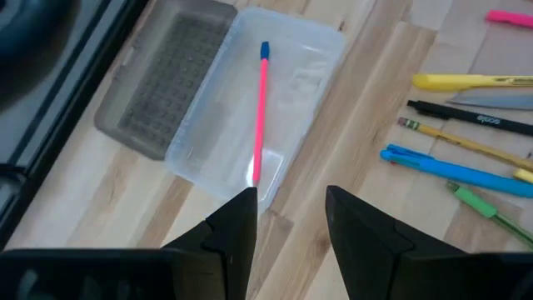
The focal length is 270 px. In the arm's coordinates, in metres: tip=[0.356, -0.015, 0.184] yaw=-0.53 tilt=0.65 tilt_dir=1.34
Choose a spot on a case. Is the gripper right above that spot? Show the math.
Case: at (286, 92)
Spot straight below the gripper: (317, 217)
Error right in the image ≈ -0.029 m
Error up in the image ≈ 0.146 m
Image right, in the arm's axes = (cos(yaw), sin(yaw)) = (cos(-0.53), sin(-0.53)) = (0.863, -0.506)
Image up, in the arm's axes = (-sin(yaw), cos(yaw)) = (0.506, 0.863)
Move = error right * image right + error up * image up = -0.029 * (0.863, -0.506) + 0.146 * (0.506, 0.863) = (0.049, 0.141) m
Goal = tip + move = (0.356, -0.015) + (0.049, 0.141) = (0.405, 0.126) m
Length of the move = sqrt(0.049^2 + 0.141^2) = 0.149 m
Lined up (within 0.02 m)? 0.149 >= 0.02, so no
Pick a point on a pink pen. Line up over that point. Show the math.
Pink pen: at (259, 117)
Spot straight below the gripper: (317, 217)
Error right in the image ≈ -0.062 m
Error up in the image ≈ 0.116 m
Image right, in the arm's axes = (cos(yaw), sin(yaw)) = (cos(-0.53), sin(-0.53)) = (0.863, -0.506)
Image up, in the arm's axes = (-sin(yaw), cos(yaw)) = (0.506, 0.863)
Move = error right * image right + error up * image up = -0.062 * (0.863, -0.506) + 0.116 * (0.506, 0.863) = (0.005, 0.131) m
Goal = tip + move = (0.356, -0.015) + (0.005, 0.131) = (0.361, 0.116) m
Length of the move = sqrt(0.005^2 + 0.131^2) = 0.131 m
Already lined up (within 0.02 m)? 0.131 >= 0.02, so no
